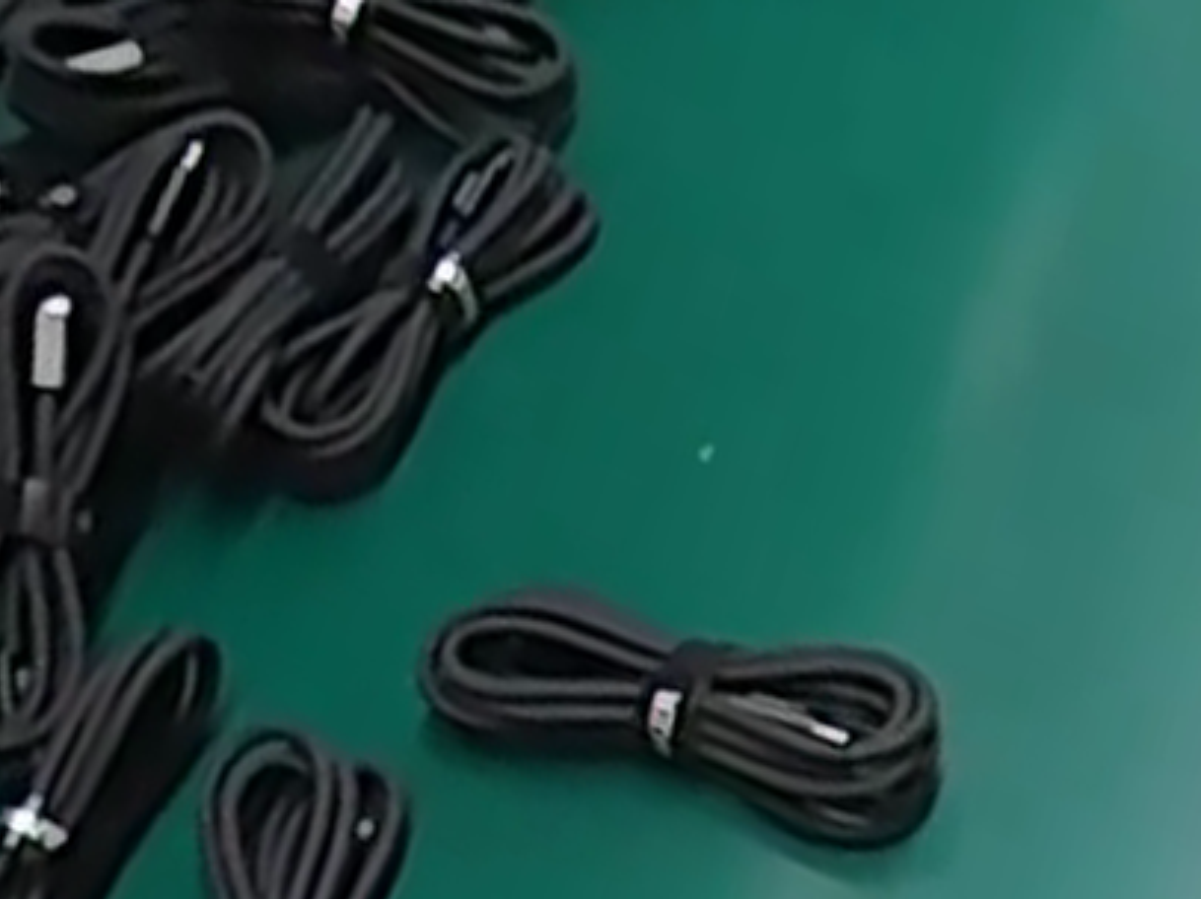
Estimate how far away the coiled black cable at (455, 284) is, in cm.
56.2
